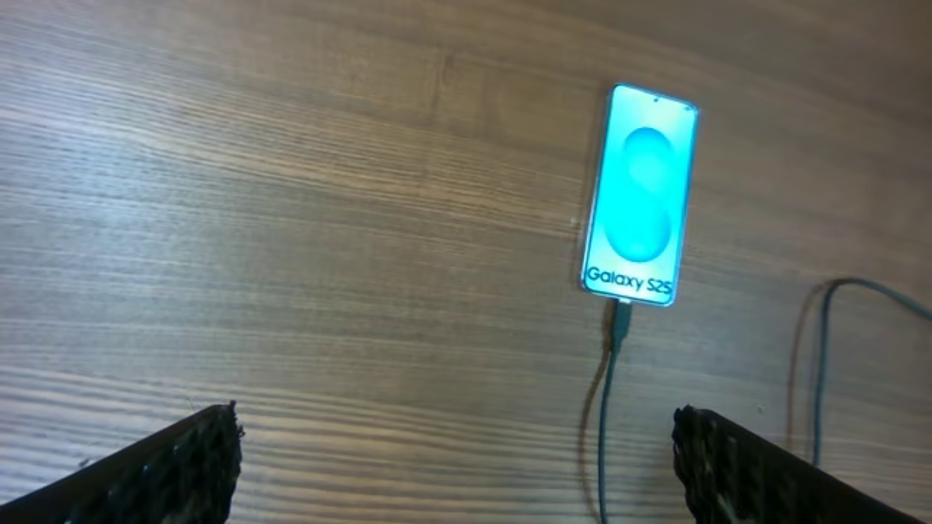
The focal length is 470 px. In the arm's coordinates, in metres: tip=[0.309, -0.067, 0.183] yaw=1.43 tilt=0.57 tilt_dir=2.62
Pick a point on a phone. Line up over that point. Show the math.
Phone: at (635, 235)
Where the gripper would land: (388, 338)
Offset right in the picture ~ 0.164 m
Offset up in the picture ~ 0.070 m
Picture right, in the arm's axes = (cos(yaw), sin(yaw)) = (cos(1.43), sin(1.43)) = (0.140, 0.990)
Picture up, in the arm's axes = (-sin(yaw), cos(yaw)) = (-0.990, 0.140)
Move = offset right * picture right + offset up * picture up = 0.164 * (0.140, 0.990) + 0.070 * (-0.990, 0.140) = (-0.046, 0.172) m
Target = tip + move = (0.309, -0.067) + (-0.046, 0.172) = (0.263, 0.105) m
Length of the move = sqrt((-0.046)**2 + 0.172**2) = 0.178 m
Lined up already (within 0.02 m)? 0.178 >= 0.02, so no
